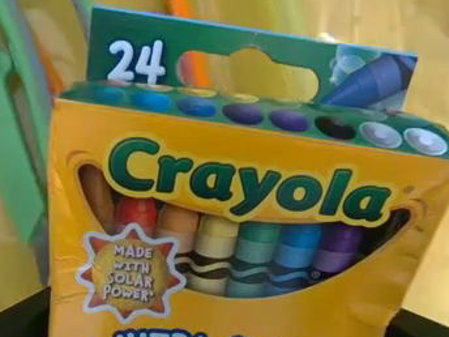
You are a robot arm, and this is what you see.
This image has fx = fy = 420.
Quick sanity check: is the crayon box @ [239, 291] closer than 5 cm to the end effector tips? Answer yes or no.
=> Yes
